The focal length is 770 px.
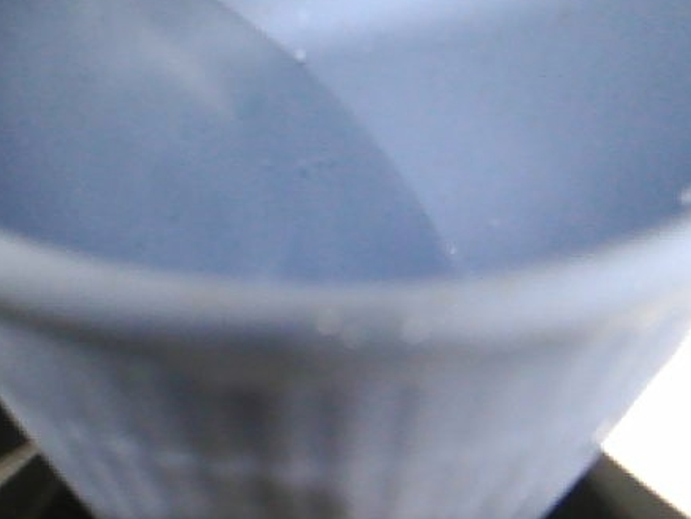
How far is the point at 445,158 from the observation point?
0.385 ft

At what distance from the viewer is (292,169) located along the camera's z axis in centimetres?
12.0

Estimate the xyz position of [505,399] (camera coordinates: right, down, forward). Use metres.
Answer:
(0.015, 0.013, 0.072)

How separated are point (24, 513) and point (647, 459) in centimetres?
35.1

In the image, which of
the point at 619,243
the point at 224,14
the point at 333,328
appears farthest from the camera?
the point at 224,14

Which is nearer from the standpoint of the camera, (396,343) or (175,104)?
(396,343)

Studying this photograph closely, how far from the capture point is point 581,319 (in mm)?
72

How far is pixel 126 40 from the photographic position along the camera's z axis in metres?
0.105

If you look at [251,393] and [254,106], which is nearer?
[251,393]

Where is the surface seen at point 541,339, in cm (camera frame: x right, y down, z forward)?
(1.8, 0.7, 7.1)

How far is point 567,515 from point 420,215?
4.9 cm

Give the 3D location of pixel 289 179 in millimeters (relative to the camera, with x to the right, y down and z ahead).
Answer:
(-9, -13, 120)

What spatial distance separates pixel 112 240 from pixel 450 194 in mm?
52

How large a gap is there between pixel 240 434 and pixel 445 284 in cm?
2.2

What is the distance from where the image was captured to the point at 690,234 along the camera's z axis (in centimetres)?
8.1

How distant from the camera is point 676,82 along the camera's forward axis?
93 mm

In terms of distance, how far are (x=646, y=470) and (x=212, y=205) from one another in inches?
13.01

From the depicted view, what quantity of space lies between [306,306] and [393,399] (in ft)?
0.036

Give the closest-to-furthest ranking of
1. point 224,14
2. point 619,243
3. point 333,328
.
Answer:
point 333,328 → point 619,243 → point 224,14

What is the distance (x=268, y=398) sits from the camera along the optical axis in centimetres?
6.5

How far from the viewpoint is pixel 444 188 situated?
12.0 centimetres

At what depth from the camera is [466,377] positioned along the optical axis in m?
0.069

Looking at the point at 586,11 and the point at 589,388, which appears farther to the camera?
the point at 586,11
